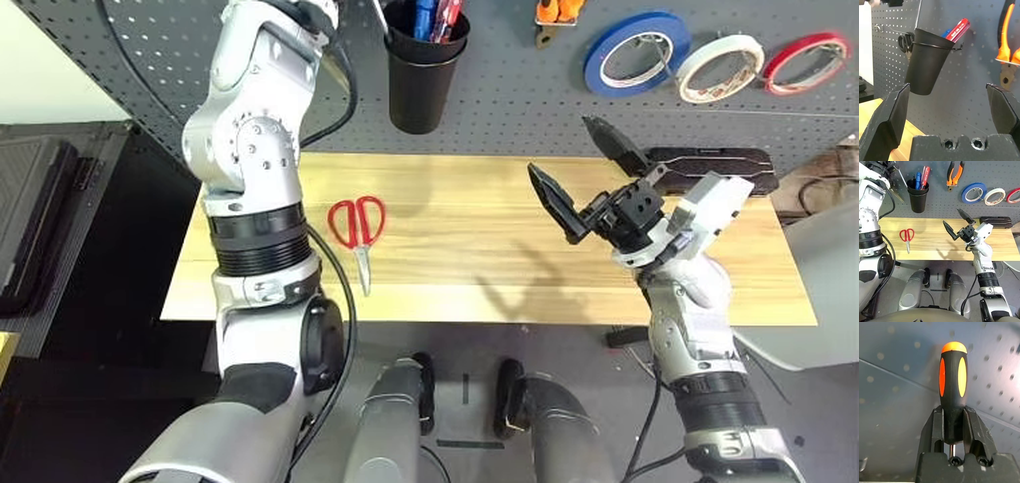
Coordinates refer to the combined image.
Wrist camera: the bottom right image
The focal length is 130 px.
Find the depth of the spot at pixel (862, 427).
14.6 cm
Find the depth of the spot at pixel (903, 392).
14.2 cm
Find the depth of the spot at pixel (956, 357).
10.4 cm
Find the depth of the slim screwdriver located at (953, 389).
10.7 cm
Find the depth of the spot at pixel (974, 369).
15.4 cm
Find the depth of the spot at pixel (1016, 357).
16.4 cm
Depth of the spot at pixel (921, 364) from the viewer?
13.5 cm
